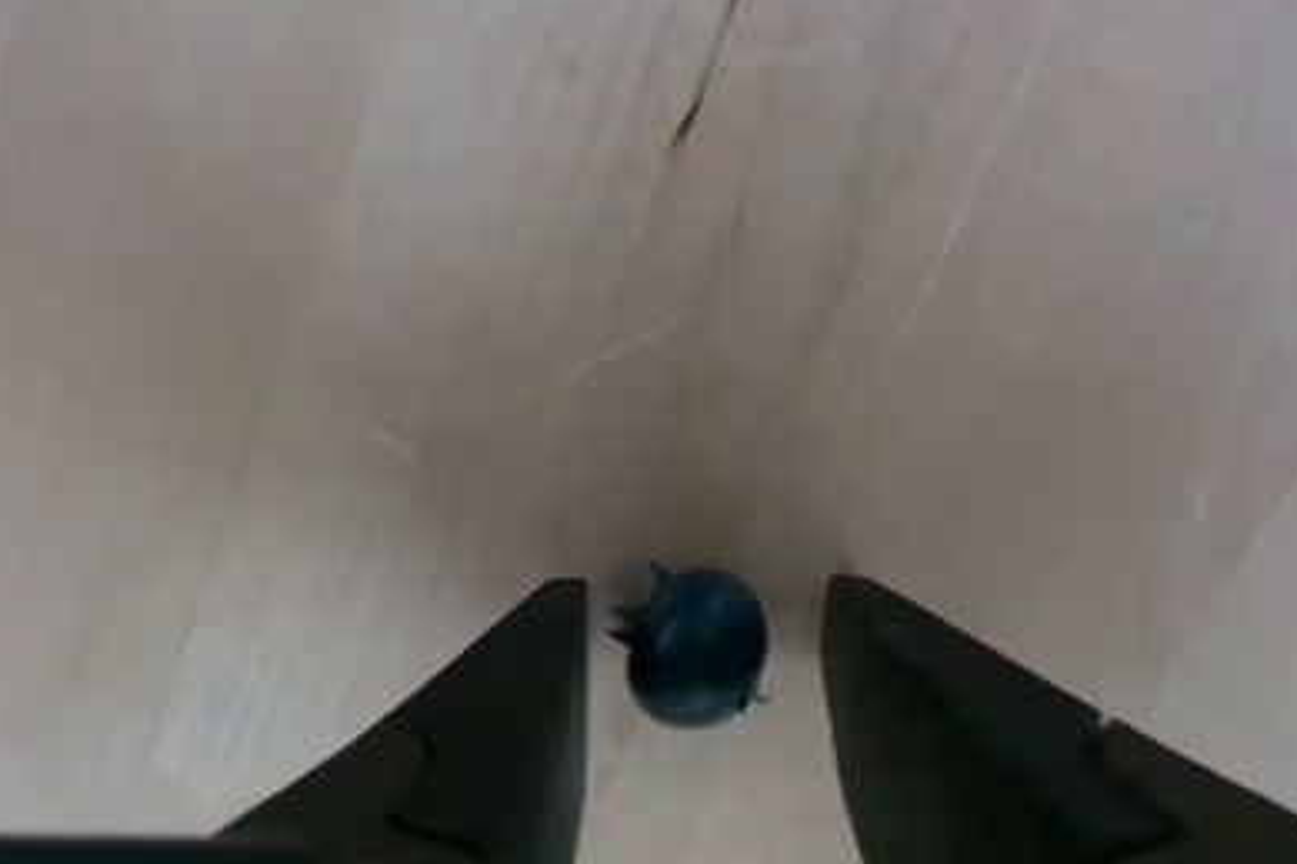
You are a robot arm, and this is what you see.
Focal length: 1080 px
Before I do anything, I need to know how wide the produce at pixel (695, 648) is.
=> 1.4 cm
